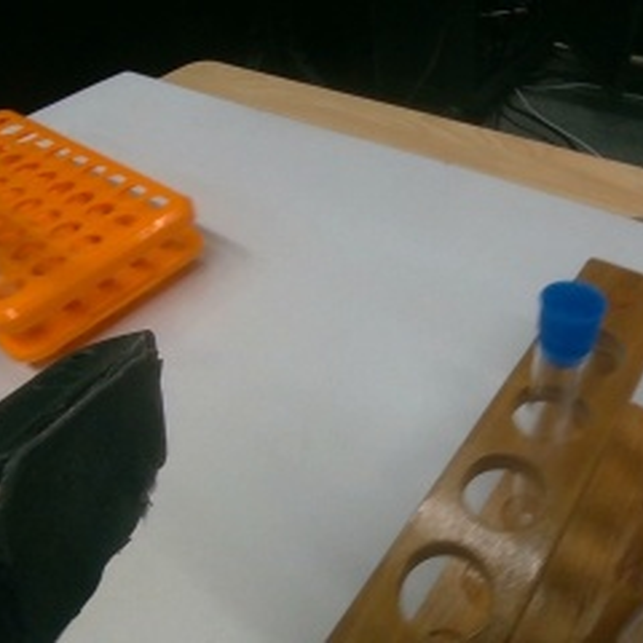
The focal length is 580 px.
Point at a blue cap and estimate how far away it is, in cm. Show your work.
Location: (572, 301)
Endpoints: (573, 282), (573, 363)
Apparent size = 363 - 282 = 81 px
Physical size ≈ 2.1 cm
Distance from the camera = focal length * physical size / apparent size = 580 * 2.1 / 81 = 15.0 cm
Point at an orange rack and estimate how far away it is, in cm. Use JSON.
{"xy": [92, 234], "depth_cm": 32.3}
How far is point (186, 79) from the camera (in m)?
0.64
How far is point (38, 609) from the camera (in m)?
0.06
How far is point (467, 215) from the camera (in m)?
0.39
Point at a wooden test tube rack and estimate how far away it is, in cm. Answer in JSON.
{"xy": [545, 555], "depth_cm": 14.3}
